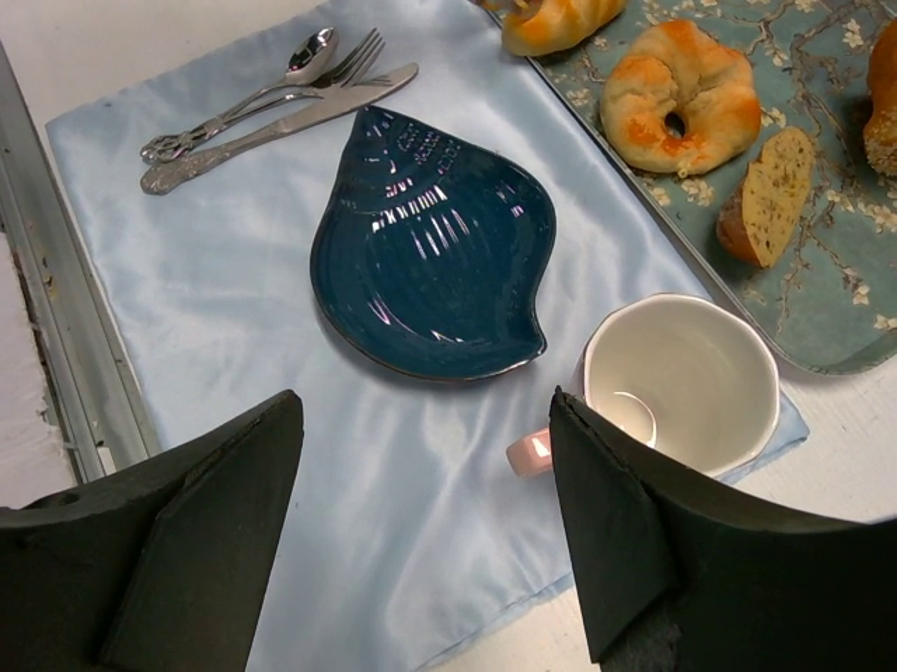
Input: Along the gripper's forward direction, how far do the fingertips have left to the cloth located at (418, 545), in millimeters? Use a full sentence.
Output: The forward distance from the fingertips along the gripper's pointing direction to the cloth located at (418, 545) is 26 millimeters.
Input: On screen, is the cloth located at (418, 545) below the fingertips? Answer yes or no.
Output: Yes.
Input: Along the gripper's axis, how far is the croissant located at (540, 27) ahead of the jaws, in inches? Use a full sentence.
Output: Ignoring sideways offset, the croissant located at (540, 27) is ahead of the fingertips along the tool axis by 13.5 inches.
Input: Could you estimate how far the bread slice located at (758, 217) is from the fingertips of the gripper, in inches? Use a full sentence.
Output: The bread slice located at (758, 217) is located 11.1 inches from the end effector's fingertips.
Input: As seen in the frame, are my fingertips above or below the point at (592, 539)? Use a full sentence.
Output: In the frame, the fingertips are above the point at (592, 539).
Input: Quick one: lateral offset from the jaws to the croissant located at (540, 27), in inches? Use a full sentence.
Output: The lateral move that lines the hand up with the croissant located at (540, 27) is 2.7 inches right.
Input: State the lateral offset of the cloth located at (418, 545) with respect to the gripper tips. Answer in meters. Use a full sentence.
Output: The horizontal offset in the image from the tool tip to the cloth located at (418, 545) is 0.011 meters left.
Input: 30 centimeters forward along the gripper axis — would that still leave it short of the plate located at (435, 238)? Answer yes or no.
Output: No
